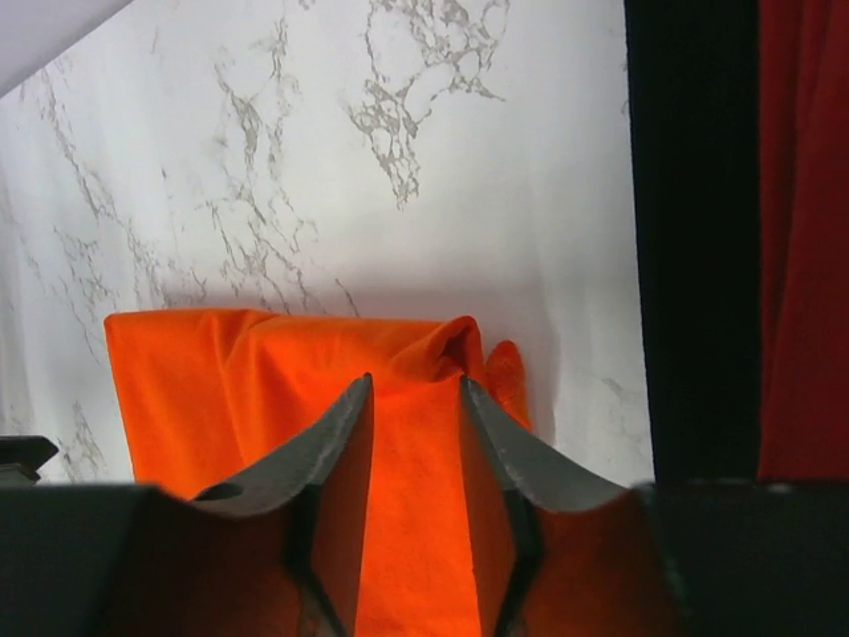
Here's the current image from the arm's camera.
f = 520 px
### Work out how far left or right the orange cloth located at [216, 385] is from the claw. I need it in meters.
left by 0.093

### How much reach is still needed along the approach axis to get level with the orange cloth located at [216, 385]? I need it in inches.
2.0

